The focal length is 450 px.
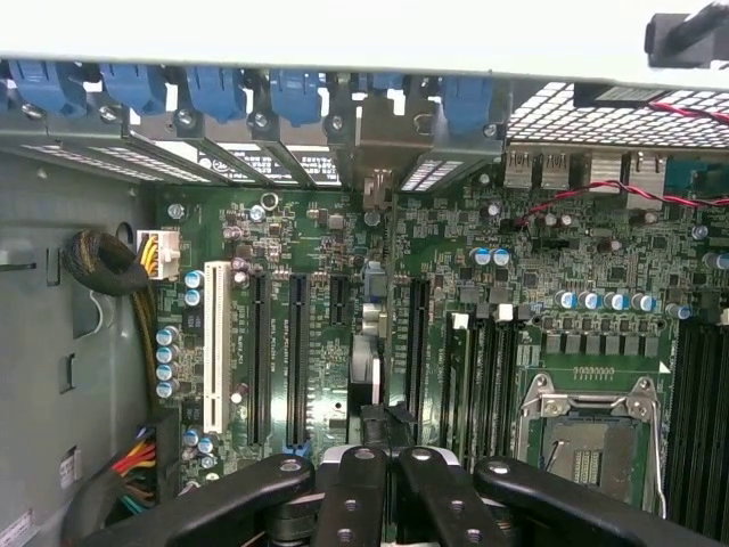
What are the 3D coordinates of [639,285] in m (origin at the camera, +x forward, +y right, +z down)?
(0.233, 0.145, 0.004)

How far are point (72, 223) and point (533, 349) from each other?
220mm

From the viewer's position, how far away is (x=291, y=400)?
0.770 feet

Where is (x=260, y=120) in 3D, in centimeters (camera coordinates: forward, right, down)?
(11.8, -2.7, -4.2)

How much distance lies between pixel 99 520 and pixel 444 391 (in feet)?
0.537

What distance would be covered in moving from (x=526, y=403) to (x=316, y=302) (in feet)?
0.405

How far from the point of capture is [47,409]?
165 millimetres

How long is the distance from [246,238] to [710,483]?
28.0 cm

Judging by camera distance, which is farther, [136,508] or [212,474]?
[212,474]

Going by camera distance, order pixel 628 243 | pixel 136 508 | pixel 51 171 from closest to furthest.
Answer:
pixel 51 171
pixel 136 508
pixel 628 243

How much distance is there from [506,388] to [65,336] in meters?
0.204

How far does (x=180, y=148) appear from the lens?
142mm

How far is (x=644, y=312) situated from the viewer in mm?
234

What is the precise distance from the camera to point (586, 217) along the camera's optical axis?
0.753ft

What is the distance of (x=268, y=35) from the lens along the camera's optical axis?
0.254 feet

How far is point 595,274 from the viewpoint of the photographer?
0.762ft

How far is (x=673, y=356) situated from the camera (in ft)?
0.775

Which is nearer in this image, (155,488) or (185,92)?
(185,92)

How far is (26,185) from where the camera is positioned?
14.9 centimetres

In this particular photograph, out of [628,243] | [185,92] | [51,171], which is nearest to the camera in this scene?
[185,92]

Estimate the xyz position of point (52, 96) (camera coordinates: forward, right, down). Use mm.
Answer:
(107, -75, -44)

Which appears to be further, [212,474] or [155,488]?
[212,474]

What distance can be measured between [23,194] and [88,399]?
9.0cm
